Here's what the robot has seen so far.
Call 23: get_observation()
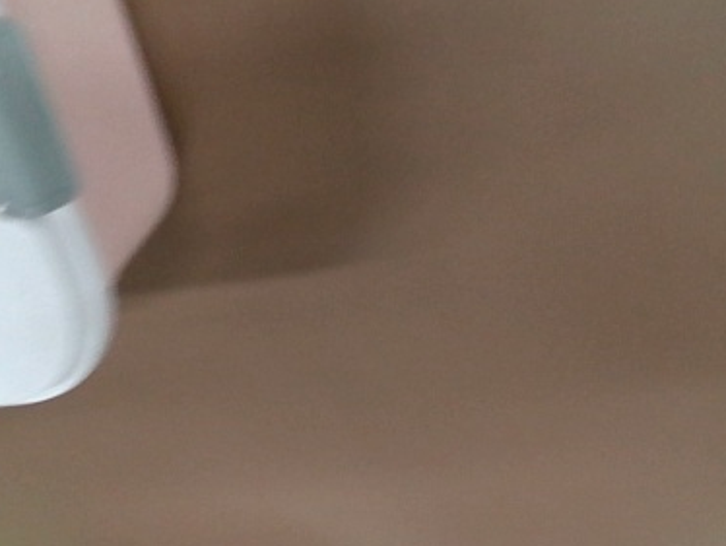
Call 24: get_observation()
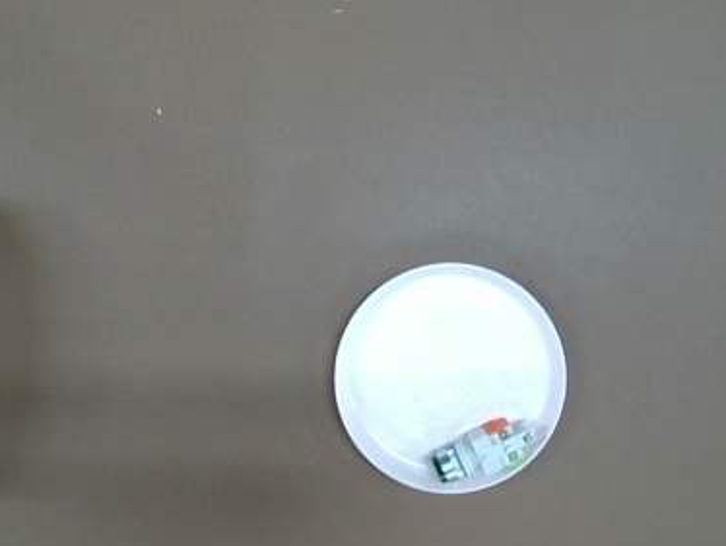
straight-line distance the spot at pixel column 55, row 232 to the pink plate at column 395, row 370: 30.5 centimeters.
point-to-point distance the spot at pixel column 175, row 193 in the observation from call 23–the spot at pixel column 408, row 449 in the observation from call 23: 21.6 centimeters.
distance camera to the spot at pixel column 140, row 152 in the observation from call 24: 62.1 centimeters.
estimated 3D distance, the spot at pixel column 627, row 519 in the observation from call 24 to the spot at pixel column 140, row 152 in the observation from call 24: 50.4 centimeters.
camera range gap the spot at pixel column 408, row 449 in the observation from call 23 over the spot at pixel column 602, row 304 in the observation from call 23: 7.3 centimeters.
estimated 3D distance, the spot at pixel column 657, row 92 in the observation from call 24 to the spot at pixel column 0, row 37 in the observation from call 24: 54.1 centimeters.
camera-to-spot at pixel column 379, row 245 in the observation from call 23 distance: 41.8 centimeters.
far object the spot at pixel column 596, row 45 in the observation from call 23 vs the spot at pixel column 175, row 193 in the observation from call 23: The spot at pixel column 175, row 193 in the observation from call 23.
